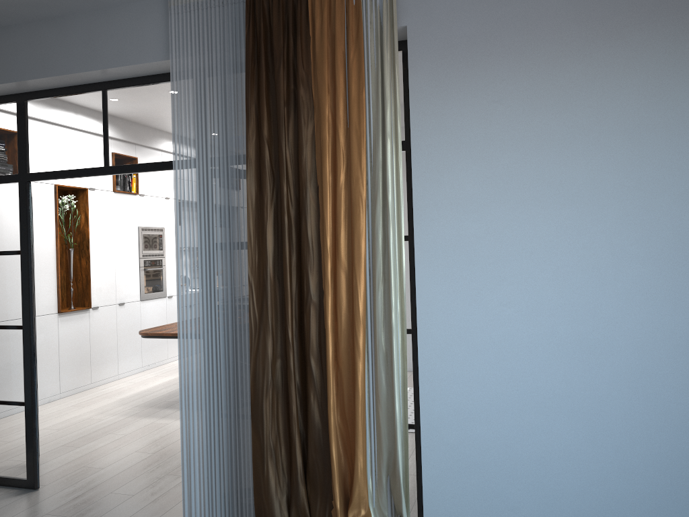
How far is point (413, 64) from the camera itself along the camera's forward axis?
3.06 m

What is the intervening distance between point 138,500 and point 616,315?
3076 mm

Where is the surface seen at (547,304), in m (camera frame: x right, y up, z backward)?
(0.97, -0.30, -2.87)

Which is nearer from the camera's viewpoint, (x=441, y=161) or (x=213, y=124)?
(x=441, y=161)

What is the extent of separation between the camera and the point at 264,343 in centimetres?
310

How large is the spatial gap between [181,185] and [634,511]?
9.32 feet

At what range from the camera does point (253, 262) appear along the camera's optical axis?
312 cm

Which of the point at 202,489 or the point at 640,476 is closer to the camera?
the point at 640,476

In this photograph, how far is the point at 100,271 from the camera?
733cm

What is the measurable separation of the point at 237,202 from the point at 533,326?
1692mm

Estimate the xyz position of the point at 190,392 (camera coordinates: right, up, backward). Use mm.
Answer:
(-875, -846, -3382)

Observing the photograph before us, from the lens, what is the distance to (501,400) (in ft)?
9.61

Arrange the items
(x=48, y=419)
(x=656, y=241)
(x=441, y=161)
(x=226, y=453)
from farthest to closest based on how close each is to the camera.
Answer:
(x=48, y=419) → (x=226, y=453) → (x=441, y=161) → (x=656, y=241)

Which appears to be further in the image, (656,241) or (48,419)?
(48,419)

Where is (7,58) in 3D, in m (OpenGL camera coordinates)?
(-2.18, 1.19, -3.85)

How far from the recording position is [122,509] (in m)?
3.68

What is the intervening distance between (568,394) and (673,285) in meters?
0.69

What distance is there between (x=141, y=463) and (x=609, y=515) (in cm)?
327

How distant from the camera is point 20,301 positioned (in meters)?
4.09

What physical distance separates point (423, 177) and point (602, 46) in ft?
3.37

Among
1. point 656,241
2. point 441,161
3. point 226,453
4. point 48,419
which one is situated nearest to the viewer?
point 656,241

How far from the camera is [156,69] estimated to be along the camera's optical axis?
365 cm

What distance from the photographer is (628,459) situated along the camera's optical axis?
276cm
